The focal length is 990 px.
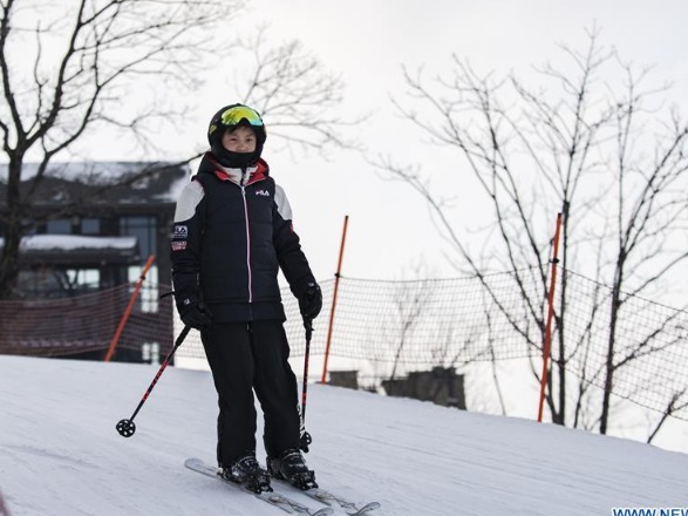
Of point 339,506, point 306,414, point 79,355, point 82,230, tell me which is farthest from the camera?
point 82,230

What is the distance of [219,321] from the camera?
180 inches

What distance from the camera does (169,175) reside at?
111 feet

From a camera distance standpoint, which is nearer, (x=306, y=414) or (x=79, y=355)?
(x=306, y=414)

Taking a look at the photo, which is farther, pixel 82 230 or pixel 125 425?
pixel 82 230

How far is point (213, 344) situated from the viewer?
4617 millimetres

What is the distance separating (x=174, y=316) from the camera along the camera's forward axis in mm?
13516

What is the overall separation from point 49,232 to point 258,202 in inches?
1182

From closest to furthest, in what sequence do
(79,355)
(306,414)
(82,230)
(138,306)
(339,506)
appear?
(339,506)
(306,414)
(138,306)
(79,355)
(82,230)

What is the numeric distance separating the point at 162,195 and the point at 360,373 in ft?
29.0

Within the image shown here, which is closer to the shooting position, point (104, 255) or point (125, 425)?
point (125, 425)

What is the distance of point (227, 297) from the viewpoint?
4579 mm

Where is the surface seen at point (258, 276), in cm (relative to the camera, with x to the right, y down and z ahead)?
(-40, 9, 463)

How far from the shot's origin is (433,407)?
799 cm

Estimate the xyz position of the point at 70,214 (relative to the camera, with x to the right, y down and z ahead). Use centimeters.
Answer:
(-560, -90, 2020)

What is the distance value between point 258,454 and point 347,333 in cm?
399

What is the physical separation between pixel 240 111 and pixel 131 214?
97.0 feet

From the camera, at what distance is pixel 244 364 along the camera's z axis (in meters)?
4.58

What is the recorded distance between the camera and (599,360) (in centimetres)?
1368

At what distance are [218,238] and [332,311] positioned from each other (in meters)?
4.54

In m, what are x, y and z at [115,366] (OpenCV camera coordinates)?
(-2.19, 1.04, 9.46)

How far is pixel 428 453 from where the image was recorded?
236 inches

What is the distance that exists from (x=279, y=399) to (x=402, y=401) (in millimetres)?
3655
